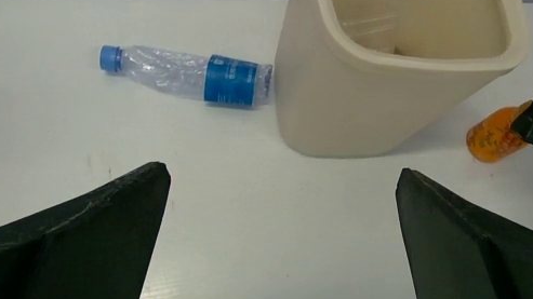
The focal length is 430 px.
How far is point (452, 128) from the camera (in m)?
0.65
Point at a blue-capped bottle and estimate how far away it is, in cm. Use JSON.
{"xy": [217, 79], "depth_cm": 53.9}
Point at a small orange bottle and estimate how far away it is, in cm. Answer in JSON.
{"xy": [491, 140], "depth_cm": 59.5}
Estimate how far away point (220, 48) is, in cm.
61.4
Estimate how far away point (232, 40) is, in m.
0.62
